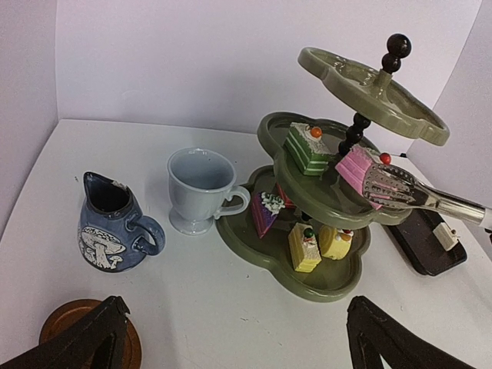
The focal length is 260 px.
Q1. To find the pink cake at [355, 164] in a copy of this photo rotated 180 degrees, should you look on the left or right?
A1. Left.

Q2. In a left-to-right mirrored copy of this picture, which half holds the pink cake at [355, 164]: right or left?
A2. Left.

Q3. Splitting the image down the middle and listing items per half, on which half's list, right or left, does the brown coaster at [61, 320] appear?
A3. Left.

